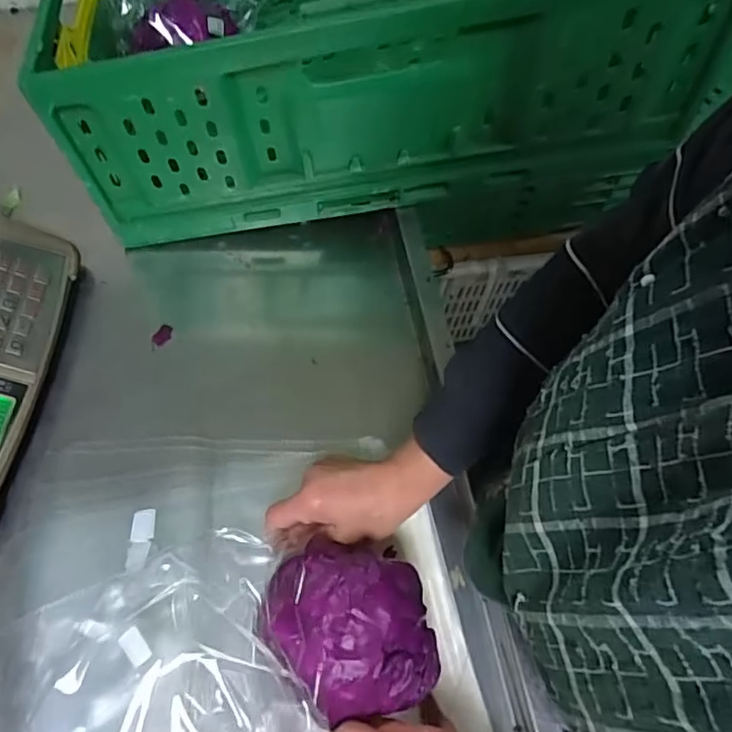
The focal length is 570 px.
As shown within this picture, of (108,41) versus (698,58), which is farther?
(108,41)

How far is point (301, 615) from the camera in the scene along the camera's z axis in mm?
362

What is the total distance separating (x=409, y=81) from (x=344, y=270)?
0.874ft

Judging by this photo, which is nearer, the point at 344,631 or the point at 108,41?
the point at 344,631

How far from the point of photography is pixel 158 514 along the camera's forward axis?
18.92 inches

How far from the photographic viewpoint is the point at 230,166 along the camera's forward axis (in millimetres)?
549

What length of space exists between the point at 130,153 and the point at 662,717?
55.2 cm

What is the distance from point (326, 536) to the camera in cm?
43.2

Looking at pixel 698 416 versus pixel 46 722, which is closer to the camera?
pixel 698 416

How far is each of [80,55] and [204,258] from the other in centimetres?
24.2

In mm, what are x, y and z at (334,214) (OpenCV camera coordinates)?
(-40, -167, 628)

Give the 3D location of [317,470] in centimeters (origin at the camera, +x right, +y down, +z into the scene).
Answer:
(-4.2, 8.2, 44.5)

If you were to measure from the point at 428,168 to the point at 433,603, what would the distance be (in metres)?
0.410

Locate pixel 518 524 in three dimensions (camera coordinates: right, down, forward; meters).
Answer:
(0.071, 0.076, 0.286)

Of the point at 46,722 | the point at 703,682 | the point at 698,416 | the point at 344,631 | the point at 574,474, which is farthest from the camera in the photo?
the point at 46,722

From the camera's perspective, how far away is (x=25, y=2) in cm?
85.6

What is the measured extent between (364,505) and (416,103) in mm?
355

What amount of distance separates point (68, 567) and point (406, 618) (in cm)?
29.3

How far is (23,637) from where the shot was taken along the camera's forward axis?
430 millimetres

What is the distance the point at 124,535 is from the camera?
0.472 metres

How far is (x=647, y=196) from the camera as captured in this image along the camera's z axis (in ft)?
1.080

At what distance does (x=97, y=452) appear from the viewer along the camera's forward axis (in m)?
0.501

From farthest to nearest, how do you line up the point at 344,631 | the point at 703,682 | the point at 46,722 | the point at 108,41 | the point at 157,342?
the point at 108,41
the point at 157,342
the point at 46,722
the point at 344,631
the point at 703,682
